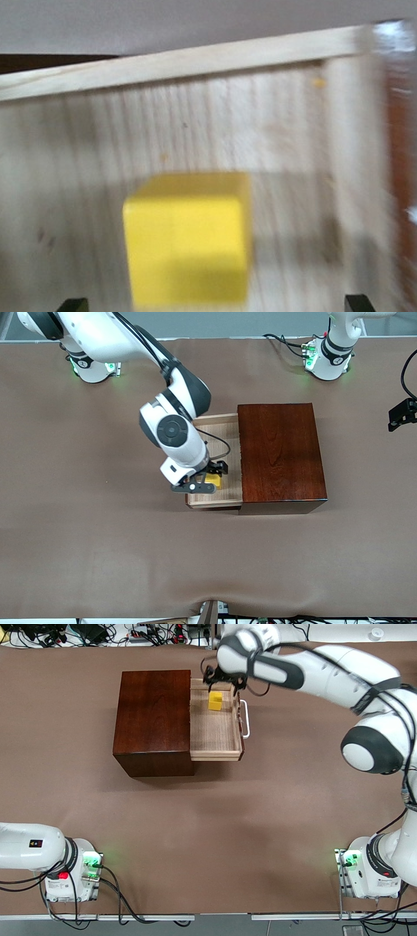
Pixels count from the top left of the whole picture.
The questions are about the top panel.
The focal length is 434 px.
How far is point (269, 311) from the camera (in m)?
0.224
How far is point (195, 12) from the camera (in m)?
0.319
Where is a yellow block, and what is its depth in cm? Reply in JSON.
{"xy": [189, 239], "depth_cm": 16.9}
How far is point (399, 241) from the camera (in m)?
0.160
